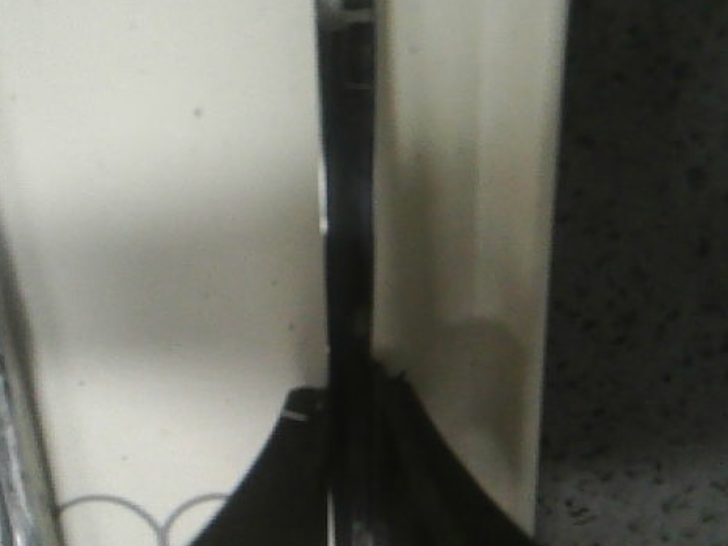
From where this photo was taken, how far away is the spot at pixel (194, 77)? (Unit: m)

The spot at pixel (194, 77) sits about 0.108 meters away.

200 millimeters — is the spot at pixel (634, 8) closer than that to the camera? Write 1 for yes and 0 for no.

1

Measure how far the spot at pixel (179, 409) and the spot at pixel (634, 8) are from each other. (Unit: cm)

About 9.3 centimeters, straight-line.

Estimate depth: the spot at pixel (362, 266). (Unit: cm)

The depth is 11.7 centimeters.

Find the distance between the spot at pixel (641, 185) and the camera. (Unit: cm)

It's roughly 11.5 centimeters from the lens.

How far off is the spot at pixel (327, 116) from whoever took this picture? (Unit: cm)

About 10.9 centimeters.

